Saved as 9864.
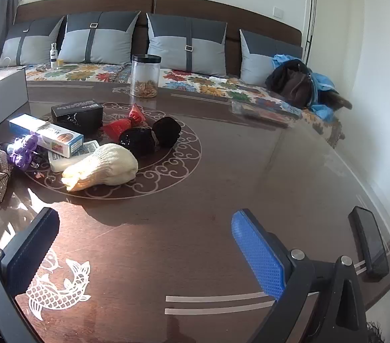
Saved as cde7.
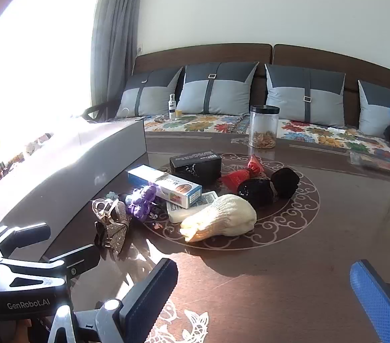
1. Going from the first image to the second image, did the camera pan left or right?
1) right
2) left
2)
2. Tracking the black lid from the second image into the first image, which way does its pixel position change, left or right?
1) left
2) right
1)
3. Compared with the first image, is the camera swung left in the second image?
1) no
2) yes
2)
